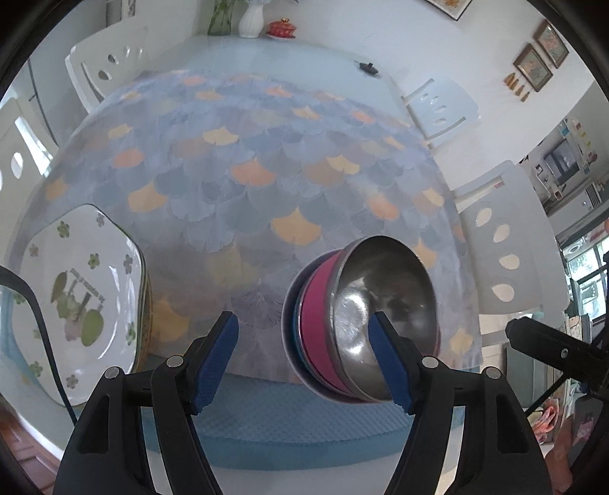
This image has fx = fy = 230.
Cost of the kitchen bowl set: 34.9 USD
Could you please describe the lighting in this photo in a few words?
Bright, soft indoor light

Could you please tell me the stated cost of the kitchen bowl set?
34.9 USD

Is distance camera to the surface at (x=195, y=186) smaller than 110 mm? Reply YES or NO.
NO.

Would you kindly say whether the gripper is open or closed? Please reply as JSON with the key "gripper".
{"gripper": "open"}

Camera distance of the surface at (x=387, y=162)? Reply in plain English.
It's about 384 mm away.

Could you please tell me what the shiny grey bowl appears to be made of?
The shiny grey bowl appears to be made of metal, probably stainless steel.

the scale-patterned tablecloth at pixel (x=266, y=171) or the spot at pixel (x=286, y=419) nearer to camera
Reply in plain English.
the spot at pixel (x=286, y=419)

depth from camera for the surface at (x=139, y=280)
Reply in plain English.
I'd say 158 mm.

